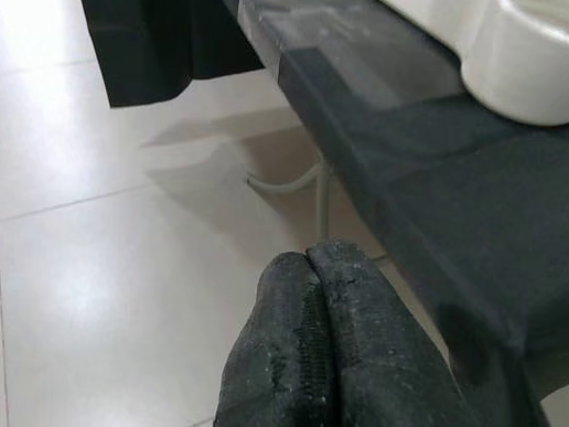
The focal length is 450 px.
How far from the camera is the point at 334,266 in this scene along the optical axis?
0.083 meters

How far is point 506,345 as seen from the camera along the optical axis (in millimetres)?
154

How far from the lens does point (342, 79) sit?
26.1cm

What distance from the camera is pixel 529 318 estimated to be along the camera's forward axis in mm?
155

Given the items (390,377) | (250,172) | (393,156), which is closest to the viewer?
(390,377)

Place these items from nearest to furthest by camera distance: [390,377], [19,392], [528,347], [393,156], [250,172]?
[390,377] < [528,347] < [393,156] < [19,392] < [250,172]

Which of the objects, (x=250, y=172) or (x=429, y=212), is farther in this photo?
(x=250, y=172)

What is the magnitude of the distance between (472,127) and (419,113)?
0.091 ft

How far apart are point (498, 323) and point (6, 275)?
3.590ft

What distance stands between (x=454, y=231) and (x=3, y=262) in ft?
3.592

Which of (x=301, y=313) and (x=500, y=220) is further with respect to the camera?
(x=500, y=220)

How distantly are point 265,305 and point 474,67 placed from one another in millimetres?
216

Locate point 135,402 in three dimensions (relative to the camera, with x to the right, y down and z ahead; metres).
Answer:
(-0.287, 0.362, 0.851)

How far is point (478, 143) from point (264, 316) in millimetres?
187

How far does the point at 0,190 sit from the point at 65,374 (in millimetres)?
548

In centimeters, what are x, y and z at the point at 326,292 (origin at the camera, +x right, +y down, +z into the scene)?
(0.7, 1.4, 7.7)

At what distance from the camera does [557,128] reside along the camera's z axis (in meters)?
0.227

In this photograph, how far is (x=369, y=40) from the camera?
0.288m

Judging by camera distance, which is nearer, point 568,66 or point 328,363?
point 328,363

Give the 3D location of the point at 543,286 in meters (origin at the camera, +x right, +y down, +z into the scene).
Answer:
(0.096, 0.027, 0.165)

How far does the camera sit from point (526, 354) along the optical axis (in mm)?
153

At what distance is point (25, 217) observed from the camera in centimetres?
109.4

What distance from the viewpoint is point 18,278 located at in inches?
38.96
